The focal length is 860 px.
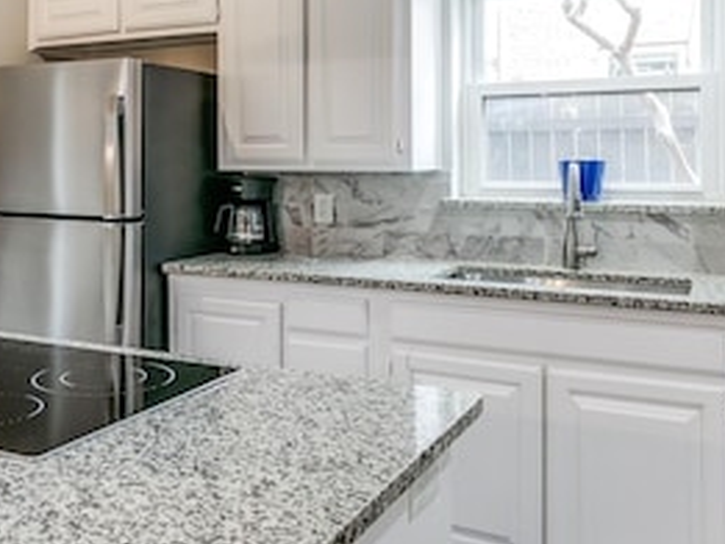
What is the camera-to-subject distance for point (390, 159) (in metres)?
3.08

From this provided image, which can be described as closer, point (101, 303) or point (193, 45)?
point (101, 303)

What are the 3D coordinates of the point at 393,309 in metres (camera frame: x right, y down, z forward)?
(0.08, 0.11, 2.79)

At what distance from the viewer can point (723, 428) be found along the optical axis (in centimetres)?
250

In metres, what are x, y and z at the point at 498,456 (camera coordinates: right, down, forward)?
(0.38, 0.53, 2.74)

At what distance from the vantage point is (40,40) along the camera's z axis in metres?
3.54

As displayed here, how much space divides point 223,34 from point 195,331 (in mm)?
1160

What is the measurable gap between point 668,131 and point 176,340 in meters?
1.88

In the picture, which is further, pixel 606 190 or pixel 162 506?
pixel 606 190

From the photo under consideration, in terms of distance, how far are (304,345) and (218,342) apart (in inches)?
13.2

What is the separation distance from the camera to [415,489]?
134cm

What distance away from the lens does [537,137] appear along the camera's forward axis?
333cm

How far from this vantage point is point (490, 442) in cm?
275

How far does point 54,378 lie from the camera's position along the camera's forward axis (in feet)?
4.96

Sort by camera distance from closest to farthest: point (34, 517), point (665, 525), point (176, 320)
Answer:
1. point (34, 517)
2. point (665, 525)
3. point (176, 320)

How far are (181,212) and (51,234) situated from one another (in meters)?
0.49

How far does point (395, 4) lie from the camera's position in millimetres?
3004

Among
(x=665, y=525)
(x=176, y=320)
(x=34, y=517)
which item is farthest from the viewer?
(x=176, y=320)

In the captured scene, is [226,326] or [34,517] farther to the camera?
[226,326]

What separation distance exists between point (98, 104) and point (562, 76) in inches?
67.4

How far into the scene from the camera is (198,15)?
3.28 m

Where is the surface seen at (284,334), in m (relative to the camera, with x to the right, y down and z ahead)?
(-0.28, 0.20, 2.96)

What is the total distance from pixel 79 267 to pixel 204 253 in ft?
1.71
